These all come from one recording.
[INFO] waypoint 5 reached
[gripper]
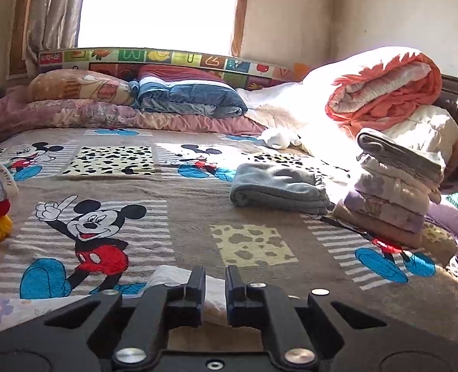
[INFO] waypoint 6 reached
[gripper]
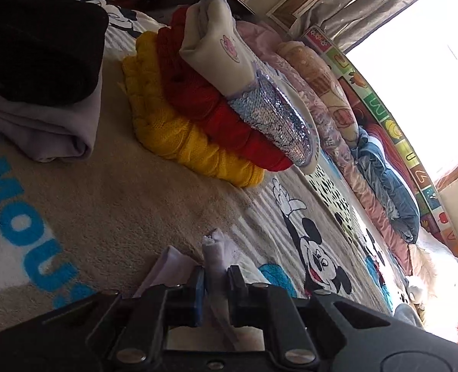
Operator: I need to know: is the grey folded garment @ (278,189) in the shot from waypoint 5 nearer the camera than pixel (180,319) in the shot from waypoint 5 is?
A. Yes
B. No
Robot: B.
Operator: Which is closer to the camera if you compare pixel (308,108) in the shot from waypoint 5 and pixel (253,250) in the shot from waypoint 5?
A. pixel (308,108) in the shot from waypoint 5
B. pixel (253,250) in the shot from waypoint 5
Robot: B.
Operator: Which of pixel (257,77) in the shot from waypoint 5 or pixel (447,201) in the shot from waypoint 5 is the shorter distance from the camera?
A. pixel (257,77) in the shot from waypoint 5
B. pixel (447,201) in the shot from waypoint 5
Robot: B.
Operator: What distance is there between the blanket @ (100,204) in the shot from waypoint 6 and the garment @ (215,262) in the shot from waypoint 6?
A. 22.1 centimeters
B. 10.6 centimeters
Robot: B.
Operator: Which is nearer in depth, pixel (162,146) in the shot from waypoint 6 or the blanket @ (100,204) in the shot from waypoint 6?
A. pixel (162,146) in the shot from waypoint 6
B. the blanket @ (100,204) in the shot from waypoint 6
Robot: B.
